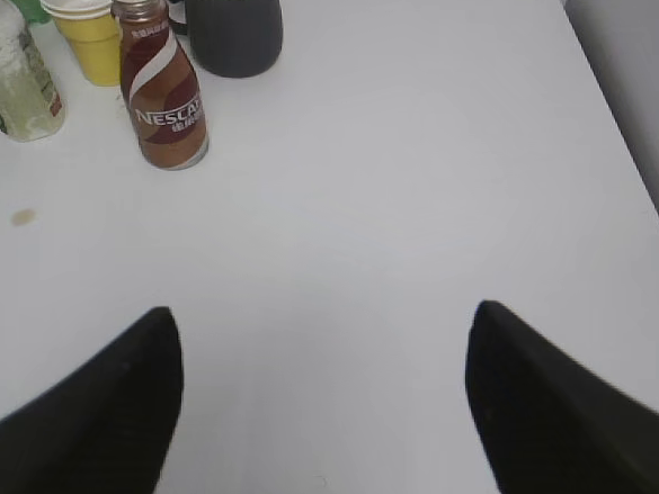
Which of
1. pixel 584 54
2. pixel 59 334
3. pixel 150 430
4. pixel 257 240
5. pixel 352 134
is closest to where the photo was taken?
pixel 150 430

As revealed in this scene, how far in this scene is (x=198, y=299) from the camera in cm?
38.5

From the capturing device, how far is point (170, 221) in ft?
1.39

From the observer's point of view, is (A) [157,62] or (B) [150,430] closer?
(B) [150,430]

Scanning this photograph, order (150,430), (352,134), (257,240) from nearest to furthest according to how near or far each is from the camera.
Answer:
1. (150,430)
2. (257,240)
3. (352,134)

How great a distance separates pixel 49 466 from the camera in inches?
2.73

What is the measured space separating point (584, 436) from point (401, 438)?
0.28 metres

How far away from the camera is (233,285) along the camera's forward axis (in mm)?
392

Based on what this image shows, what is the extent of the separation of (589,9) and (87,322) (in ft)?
1.94

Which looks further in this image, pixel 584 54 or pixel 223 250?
pixel 584 54

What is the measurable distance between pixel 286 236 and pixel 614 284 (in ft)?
0.79

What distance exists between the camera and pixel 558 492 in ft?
0.27

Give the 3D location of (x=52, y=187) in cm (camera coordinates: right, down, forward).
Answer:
(-21.8, -4.7, 43.9)

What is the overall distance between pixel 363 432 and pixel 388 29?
41.6 centimetres

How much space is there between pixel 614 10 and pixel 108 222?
0.53 m

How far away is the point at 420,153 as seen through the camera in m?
0.47

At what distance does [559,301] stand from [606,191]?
0.397ft

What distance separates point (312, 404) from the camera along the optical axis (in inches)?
13.64

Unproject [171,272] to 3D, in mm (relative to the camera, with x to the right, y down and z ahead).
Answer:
(-113, 18, 397)

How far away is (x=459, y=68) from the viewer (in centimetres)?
53.9

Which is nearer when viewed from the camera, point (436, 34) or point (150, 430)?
point (150, 430)

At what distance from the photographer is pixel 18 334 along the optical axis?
0.37 metres

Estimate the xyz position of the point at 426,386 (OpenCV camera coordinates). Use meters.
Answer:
(0.062, 0.089, 0.355)
